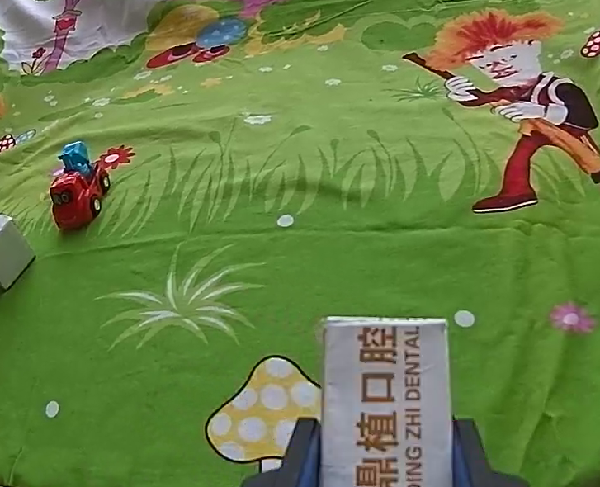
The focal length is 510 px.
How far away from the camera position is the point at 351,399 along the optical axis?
0.362ft

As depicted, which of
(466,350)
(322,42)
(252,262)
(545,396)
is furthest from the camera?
(322,42)

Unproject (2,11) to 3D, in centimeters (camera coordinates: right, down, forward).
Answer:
(-41.7, -32.0, 55.5)

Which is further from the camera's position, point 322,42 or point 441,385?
point 322,42

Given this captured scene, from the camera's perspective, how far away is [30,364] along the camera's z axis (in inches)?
10.71

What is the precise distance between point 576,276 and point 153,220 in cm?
26.3

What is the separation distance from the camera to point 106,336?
10.79 inches

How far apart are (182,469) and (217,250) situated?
0.131 meters

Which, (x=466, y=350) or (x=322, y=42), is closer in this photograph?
(x=466, y=350)

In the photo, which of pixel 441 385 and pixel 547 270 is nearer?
pixel 441 385

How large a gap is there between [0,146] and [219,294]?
1.266 feet

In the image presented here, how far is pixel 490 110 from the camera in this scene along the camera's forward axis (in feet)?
1.156

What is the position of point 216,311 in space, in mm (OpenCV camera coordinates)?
(-45, 35, 269)

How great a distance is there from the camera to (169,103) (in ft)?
1.475

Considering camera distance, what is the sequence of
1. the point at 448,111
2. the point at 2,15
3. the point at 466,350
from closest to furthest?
the point at 466,350, the point at 448,111, the point at 2,15

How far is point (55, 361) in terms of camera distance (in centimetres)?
26.9

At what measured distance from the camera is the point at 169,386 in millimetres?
243

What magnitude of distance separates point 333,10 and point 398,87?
0.506 feet

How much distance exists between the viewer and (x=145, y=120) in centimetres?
43.5

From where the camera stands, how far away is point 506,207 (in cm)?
27.9

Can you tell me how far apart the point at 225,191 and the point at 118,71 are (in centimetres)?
29.4

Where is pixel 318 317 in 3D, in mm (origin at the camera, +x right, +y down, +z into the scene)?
(9, 37, 253)

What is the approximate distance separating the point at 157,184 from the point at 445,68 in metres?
0.250
